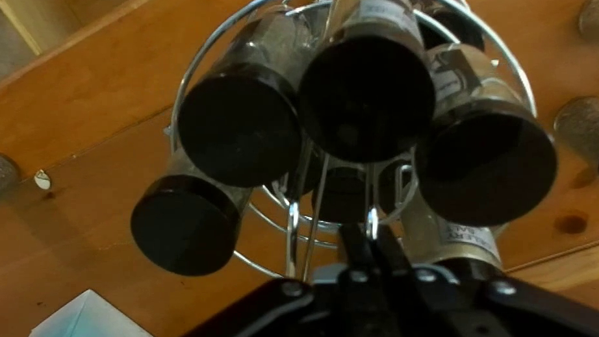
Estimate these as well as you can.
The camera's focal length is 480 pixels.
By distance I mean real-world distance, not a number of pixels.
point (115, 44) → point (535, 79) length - 34 cm.
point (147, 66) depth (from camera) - 39 cm.
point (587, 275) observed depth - 46 cm.
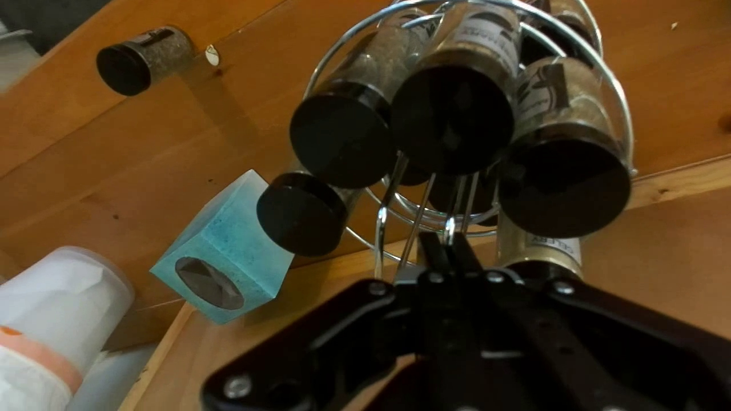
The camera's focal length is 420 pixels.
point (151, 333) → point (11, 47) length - 128 cm.
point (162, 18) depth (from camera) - 43 cm.
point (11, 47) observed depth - 144 cm.
